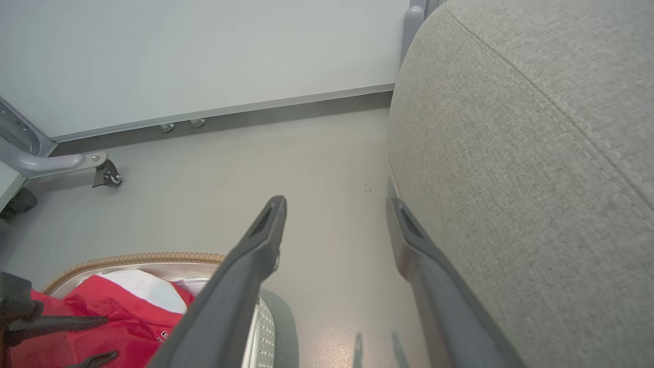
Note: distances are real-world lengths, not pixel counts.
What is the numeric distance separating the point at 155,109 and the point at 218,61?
0.711 feet

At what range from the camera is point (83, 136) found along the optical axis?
64.8cm

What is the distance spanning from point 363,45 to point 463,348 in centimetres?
58.1

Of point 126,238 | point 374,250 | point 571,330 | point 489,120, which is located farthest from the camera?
point 126,238

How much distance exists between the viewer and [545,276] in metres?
0.124

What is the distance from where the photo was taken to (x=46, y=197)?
0.618 metres

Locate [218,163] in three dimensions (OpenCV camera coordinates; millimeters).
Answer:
(-265, -48, 611)

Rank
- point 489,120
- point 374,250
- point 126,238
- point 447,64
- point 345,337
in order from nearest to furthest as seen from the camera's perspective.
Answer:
point 489,120
point 447,64
point 345,337
point 374,250
point 126,238

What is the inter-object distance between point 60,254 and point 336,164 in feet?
2.045

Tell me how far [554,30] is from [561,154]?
9.7 cm

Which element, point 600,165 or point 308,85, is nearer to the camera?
point 600,165

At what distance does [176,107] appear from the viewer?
60.7 centimetres

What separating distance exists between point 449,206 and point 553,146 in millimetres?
85

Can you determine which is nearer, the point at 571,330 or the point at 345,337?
the point at 571,330

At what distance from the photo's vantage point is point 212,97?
23.46 inches

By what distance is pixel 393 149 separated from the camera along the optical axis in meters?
0.348

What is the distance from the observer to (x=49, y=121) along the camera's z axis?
1.974 ft

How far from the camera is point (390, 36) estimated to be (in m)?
0.521

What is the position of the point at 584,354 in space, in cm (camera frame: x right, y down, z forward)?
(11.5, 7.7, 10.5)

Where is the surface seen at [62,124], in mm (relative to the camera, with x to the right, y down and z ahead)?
(-679, -151, 611)

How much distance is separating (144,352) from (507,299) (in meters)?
0.362

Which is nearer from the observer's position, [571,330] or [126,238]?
[571,330]

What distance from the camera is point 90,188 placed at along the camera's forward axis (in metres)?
0.616
